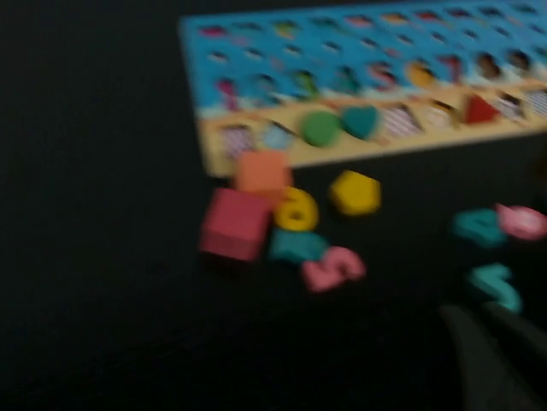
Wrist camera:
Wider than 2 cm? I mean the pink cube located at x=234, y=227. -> Yes.
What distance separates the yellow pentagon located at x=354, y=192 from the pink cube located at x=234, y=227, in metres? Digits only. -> 0.12
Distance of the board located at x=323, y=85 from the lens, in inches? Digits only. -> 20
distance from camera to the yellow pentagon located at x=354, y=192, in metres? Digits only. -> 0.44
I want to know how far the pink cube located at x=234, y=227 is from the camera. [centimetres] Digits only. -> 39
